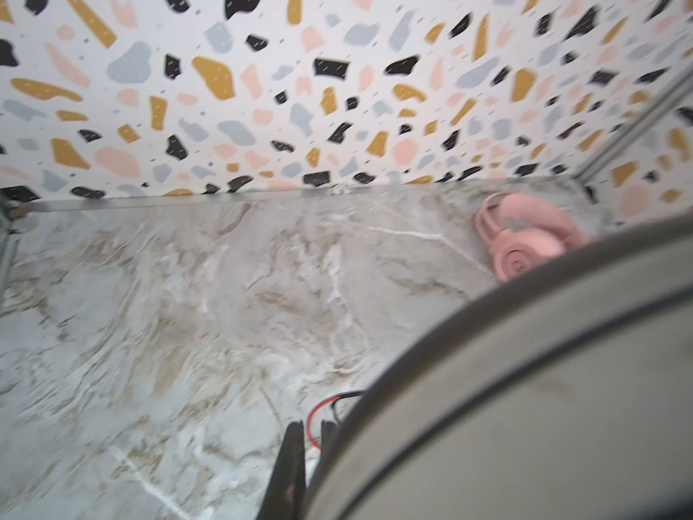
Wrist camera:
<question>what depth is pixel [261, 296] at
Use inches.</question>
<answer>17.6in</answer>
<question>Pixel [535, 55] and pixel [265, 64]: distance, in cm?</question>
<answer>42.2cm</answer>
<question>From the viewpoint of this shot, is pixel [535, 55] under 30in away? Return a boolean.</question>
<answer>true</answer>
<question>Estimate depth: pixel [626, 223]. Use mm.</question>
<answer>744mm</answer>
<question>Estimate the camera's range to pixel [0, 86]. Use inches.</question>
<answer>12.6in</answer>
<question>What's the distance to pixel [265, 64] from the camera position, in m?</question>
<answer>0.399m</answer>
